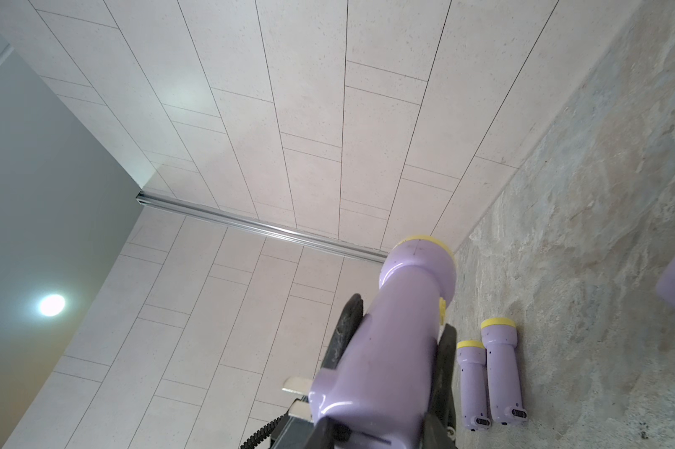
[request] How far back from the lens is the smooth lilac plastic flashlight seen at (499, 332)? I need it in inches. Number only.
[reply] 15.0
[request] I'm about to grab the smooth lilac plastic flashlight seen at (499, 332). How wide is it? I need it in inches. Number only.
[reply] 1.5
